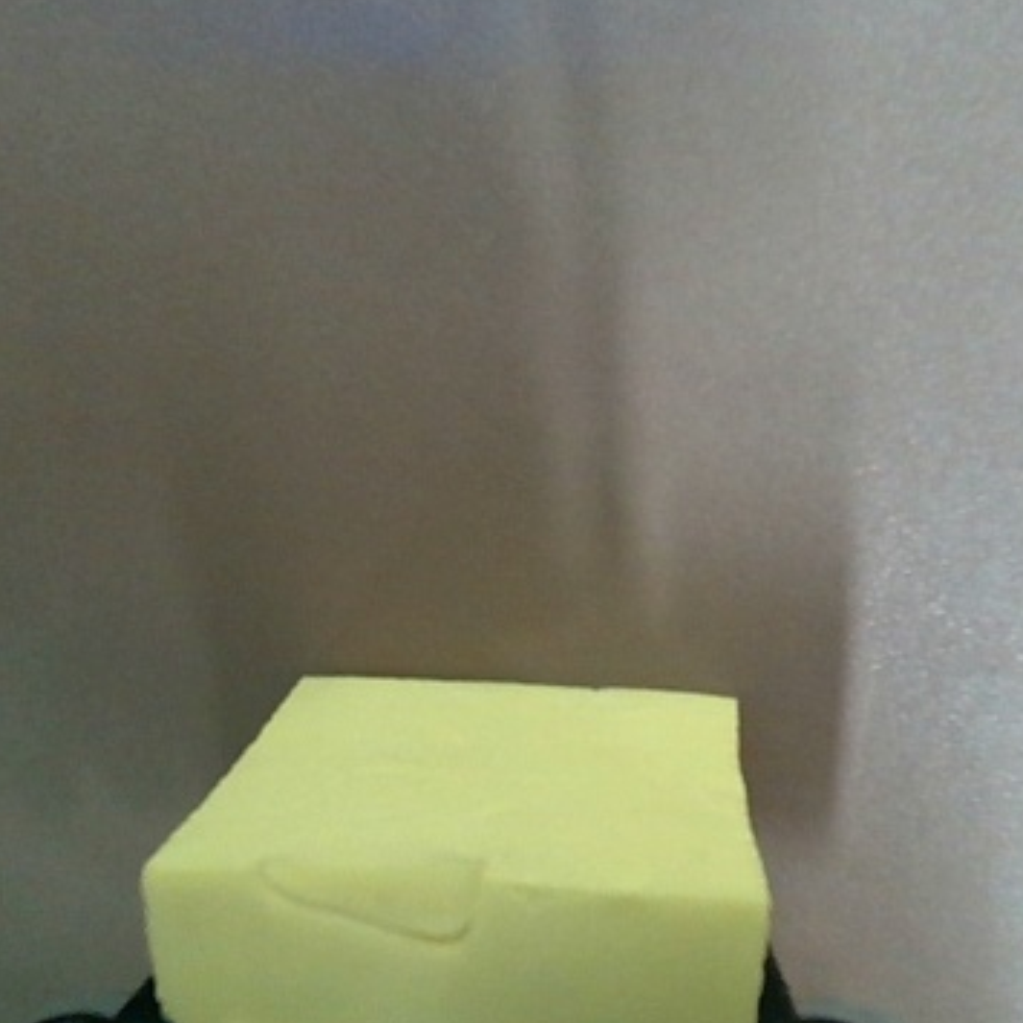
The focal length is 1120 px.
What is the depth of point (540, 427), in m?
0.153
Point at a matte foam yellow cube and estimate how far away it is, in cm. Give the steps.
Location: (456, 926)
Edge pixels: (154, 952), (762, 952)
Apparent span = 762 - 154 = 608 px
Actual span ≈ 6.0 cm
Depth = focal length · actual span / apparent span = 1120 · 6.0 / 608 = 11.1 cm
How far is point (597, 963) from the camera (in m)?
0.107
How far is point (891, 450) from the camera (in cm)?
14.9
